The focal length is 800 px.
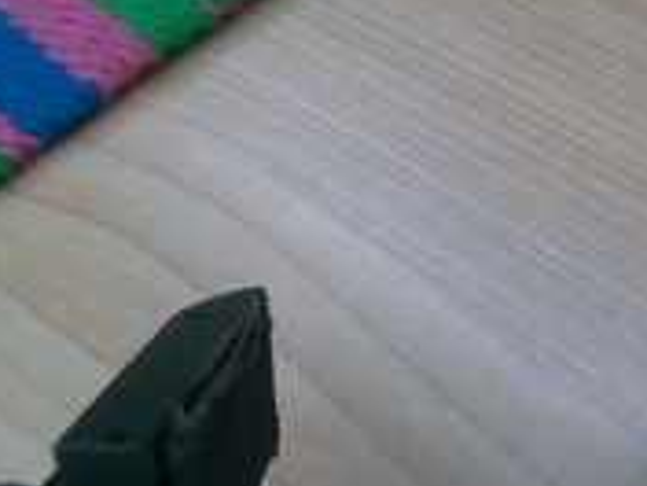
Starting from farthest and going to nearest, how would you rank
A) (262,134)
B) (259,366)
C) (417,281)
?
(262,134) > (417,281) > (259,366)

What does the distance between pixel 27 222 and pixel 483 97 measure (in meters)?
0.087

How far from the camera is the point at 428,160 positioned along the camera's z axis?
14.8 cm

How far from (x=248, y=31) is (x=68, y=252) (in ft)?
0.190

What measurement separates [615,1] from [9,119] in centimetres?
12.1

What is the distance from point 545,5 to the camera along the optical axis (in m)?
0.163

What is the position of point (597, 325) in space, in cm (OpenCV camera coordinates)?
(4.5, 1.4, 12.6)

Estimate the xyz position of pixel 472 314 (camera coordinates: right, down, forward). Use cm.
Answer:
(2.5, 1.2, 13.1)

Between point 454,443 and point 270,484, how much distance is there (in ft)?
0.093

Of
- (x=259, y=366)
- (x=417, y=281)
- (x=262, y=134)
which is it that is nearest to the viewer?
(x=259, y=366)

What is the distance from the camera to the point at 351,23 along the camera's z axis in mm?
168

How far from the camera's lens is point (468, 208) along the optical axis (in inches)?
5.57

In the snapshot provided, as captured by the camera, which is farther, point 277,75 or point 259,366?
point 277,75

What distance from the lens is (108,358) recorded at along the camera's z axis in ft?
0.452

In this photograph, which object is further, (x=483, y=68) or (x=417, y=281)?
(x=483, y=68)

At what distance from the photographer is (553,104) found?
5.91 inches

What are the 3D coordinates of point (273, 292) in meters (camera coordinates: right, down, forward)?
(-0.008, 0.009, 0.139)

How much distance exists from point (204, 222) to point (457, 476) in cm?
6.4

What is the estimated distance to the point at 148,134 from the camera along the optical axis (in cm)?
16.1

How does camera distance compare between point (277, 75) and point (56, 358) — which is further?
point (277, 75)

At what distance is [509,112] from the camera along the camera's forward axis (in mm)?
151

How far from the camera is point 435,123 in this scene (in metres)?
0.152

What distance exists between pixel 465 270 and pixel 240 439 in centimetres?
6.4
